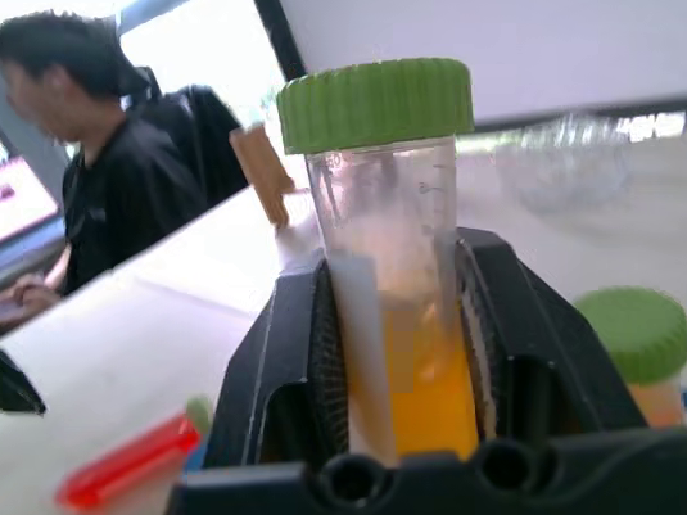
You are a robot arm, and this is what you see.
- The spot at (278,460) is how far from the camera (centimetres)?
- I'd say 6.4 centimetres.
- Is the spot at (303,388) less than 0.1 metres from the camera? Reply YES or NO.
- YES.
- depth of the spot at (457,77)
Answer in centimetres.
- I'd say 7.9 centimetres.
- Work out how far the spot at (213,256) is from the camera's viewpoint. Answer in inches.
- Roughly 26.3 inches.
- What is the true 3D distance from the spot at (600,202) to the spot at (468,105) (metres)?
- 0.412 metres or so.
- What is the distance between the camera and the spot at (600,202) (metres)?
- That's 0.439 metres.
